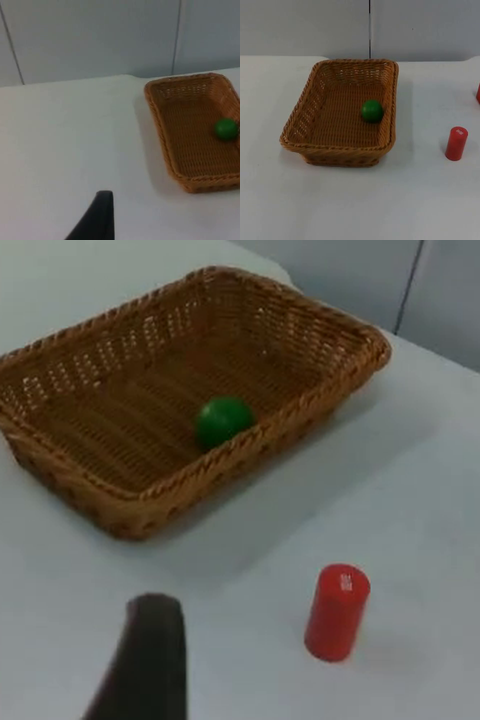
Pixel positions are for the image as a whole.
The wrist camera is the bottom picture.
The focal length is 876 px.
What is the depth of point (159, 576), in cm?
58.7
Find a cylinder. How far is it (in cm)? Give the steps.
Location: (336, 612)
Opposite edges: (312, 606), (360, 619)
Apparent span = √((360 - 312)² + (619 - 606)²) = 50 px
Actual span ≈ 2.8 cm
Distance = focal length × actual span / apparent span = 876 × 2.8 / 50 = 49.1 cm
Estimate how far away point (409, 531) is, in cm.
63.0
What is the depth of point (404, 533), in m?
0.63
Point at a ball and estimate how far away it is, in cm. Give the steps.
Location: (224, 422)
Opposite edges: (195, 434), (246, 404)
Apparent span = √((246 - 195)² + (434 - 404)²) = 59 px
Actual span ≈ 4.3 cm
Distance = focal length × actual span / apparent span = 876 × 4.3 / 59 = 63.8 cm
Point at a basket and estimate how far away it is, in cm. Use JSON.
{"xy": [52, 459], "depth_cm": 58.2}
